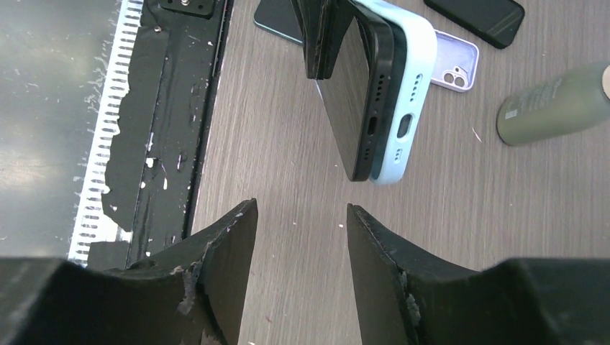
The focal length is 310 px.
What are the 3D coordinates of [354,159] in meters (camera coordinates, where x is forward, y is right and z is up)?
(0.144, 0.022, 0.007)

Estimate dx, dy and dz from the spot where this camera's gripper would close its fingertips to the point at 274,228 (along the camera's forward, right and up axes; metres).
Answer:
(0.256, -0.039, -0.055)

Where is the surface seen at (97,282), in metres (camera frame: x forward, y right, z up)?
(0.041, -0.028, -0.015)

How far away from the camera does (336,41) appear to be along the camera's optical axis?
7.06 inches

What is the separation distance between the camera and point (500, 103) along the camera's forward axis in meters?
0.461

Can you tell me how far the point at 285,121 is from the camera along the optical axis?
420mm

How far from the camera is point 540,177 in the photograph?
45.7cm

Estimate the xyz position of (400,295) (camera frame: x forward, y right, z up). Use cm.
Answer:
(6.4, 1.9, -2.5)

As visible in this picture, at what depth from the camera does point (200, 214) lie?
1.301 feet

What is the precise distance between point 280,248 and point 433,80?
1.041 ft

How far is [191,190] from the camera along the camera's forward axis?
40.0 cm

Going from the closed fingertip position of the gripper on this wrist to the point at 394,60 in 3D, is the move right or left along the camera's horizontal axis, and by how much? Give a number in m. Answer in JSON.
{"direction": "right", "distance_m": 0.035}

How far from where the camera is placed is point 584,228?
458 mm

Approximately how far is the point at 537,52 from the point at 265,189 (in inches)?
18.41

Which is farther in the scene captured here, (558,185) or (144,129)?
(558,185)

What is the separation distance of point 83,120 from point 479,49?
1.835ft

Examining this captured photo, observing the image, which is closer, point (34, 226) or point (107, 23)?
point (34, 226)

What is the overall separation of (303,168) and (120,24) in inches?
12.03

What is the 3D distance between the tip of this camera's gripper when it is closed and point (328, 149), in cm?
28.0

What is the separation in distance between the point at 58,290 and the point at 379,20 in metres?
0.119

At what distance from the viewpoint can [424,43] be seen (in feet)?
0.350

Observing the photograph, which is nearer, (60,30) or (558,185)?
(60,30)

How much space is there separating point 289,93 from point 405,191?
20.9 cm

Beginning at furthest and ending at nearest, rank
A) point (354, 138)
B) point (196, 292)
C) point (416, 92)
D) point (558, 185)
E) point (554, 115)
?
1. point (558, 185)
2. point (554, 115)
3. point (354, 138)
4. point (416, 92)
5. point (196, 292)

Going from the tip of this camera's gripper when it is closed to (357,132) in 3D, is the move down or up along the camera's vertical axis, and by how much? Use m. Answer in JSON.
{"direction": "up", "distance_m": 0.034}

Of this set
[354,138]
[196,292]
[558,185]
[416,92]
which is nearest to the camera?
[196,292]

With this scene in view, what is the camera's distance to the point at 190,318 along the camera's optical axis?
66mm
